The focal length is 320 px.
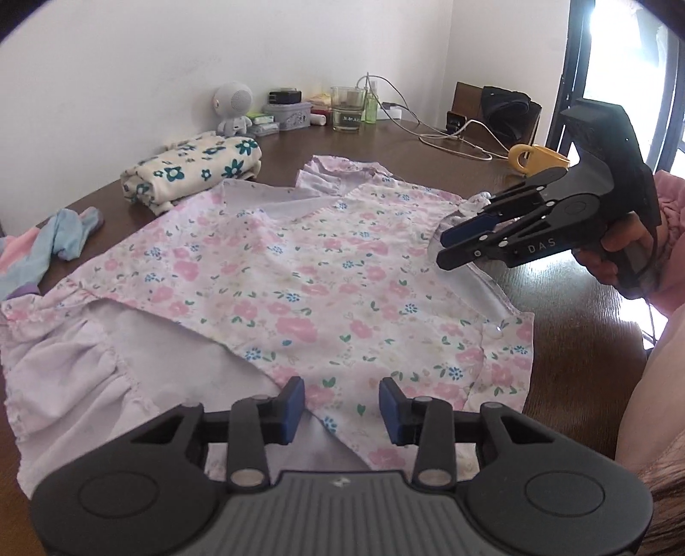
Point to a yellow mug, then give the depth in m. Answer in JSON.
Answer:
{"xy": [540, 161], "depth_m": 0.508}

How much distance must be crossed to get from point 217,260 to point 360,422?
0.603 feet

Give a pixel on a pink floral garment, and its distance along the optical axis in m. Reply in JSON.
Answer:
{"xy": [300, 278], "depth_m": 0.240}

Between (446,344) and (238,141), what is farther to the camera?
(238,141)

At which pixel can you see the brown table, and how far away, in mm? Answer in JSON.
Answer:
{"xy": [578, 334], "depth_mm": 223}

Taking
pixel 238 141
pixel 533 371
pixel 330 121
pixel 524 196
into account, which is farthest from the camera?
pixel 330 121

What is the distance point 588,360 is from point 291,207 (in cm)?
32.2

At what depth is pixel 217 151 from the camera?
0.359 metres

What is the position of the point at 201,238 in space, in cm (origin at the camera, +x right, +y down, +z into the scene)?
(-13.4, -6.7, 27.8)

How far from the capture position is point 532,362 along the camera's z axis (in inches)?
7.86

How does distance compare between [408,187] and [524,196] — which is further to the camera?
[408,187]

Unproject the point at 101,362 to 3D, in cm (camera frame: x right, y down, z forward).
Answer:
(-14.8, 3.3, 15.2)

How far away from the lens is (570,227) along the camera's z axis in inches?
6.47

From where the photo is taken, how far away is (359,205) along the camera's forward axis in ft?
1.121

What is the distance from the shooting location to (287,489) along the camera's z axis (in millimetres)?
54

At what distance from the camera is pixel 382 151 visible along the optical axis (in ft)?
1.784

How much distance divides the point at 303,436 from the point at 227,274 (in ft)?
0.483

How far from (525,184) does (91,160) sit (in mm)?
642

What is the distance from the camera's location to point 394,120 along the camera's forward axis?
82.9cm

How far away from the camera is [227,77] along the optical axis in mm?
515
